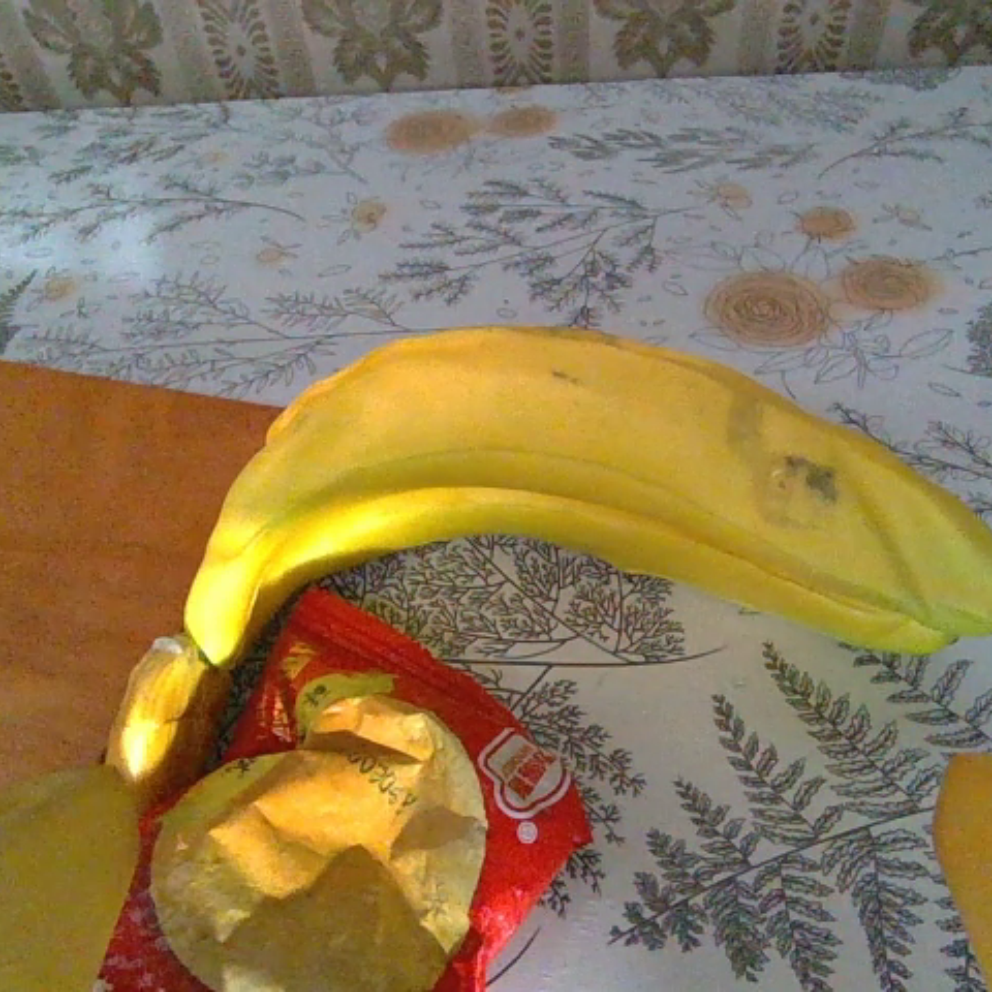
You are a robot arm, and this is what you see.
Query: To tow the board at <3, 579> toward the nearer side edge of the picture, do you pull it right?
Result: No.
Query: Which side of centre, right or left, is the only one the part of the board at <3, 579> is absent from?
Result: Right.
